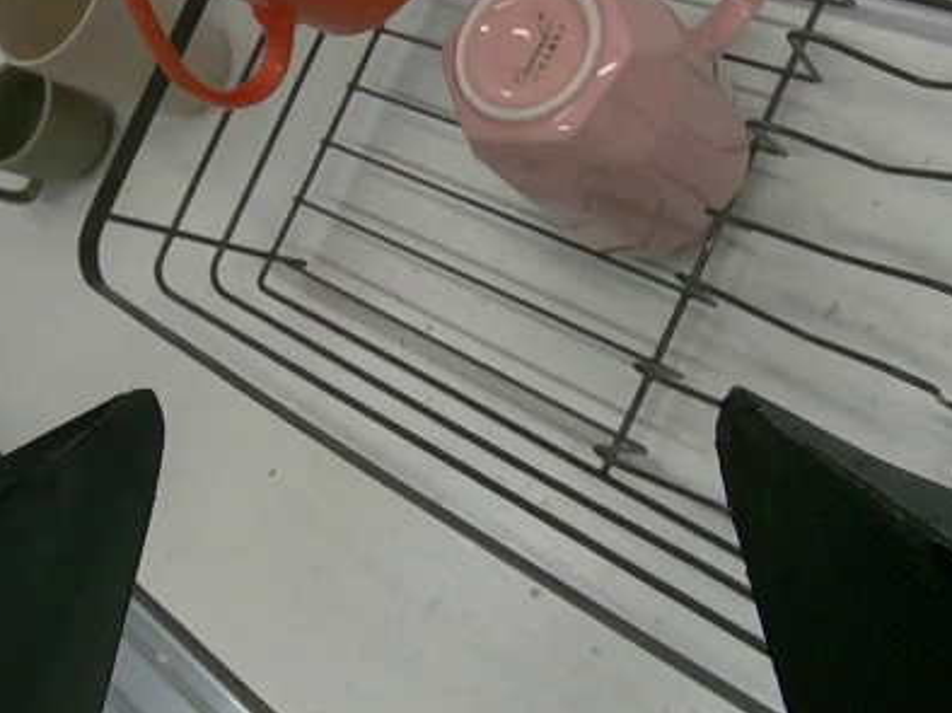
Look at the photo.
Input: If the pink cup should be pushed away from the handle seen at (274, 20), do the fingers go on its right or left side in the camera image?
Options: left | right
Output: left
Input: Should someone who says the pink cup appears left of the gripper in the wrist camera view be corrected?
Options: yes | no
Output: yes
